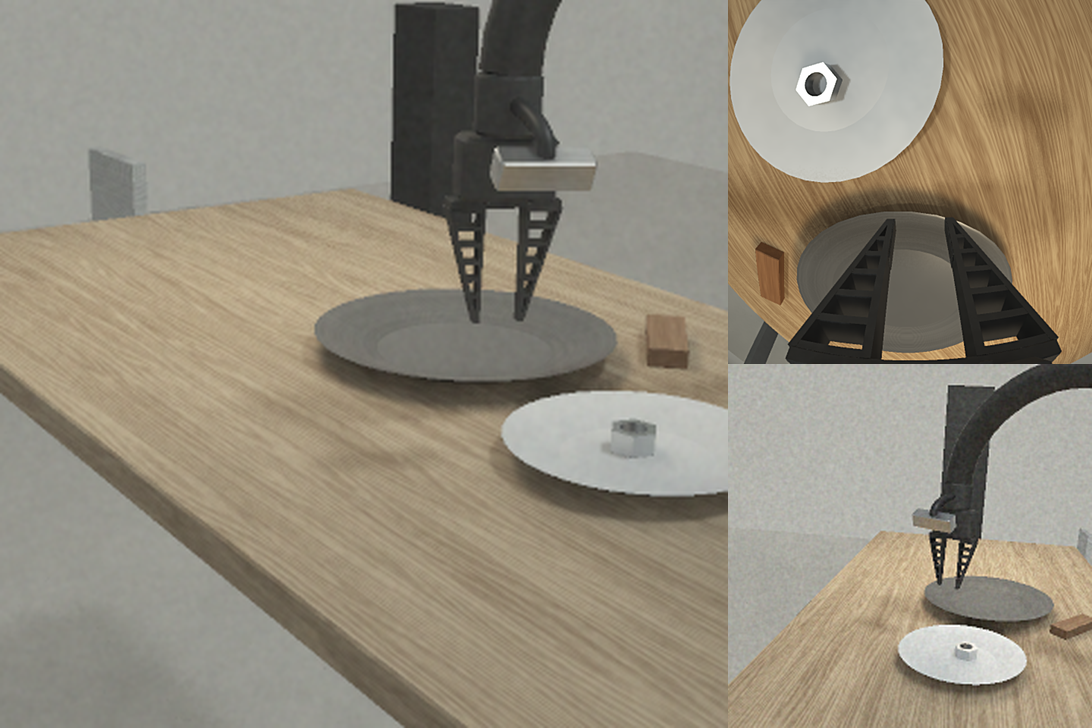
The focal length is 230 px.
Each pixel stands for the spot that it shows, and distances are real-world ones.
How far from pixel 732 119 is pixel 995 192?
29.1 centimetres

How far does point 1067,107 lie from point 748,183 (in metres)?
0.352

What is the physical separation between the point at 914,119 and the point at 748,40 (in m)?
0.179

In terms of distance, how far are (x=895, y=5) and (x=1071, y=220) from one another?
0.966 feet

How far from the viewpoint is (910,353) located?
0.339 m

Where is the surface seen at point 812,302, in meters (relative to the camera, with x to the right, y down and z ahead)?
(-0.133, 0.161, 0.260)

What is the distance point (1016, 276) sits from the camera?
26.3 cm

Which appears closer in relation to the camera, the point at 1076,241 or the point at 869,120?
the point at 869,120

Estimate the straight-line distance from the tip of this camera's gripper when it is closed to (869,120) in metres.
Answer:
0.101

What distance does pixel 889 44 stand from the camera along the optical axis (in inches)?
6.52

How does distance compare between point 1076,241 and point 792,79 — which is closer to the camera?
point 792,79

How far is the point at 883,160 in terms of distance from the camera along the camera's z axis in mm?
189

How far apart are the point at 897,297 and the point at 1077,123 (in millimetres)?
293

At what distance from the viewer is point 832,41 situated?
165mm

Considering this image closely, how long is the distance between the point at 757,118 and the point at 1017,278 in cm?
35.4

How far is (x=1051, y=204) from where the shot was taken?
0.223 meters

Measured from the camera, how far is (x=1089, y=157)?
7.95 inches

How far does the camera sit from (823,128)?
193 millimetres

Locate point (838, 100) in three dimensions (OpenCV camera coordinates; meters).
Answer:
(-0.062, -0.070, 0.184)

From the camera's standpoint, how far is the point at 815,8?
15.1 centimetres

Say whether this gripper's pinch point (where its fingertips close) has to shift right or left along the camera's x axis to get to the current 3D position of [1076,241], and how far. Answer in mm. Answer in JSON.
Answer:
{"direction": "right", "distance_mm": 215}

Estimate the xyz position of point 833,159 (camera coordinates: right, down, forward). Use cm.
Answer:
(-6.8, -2.0, 19.4)

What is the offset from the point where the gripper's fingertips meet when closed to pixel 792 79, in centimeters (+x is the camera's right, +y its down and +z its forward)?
(-11.4, -11.9, 3.6)
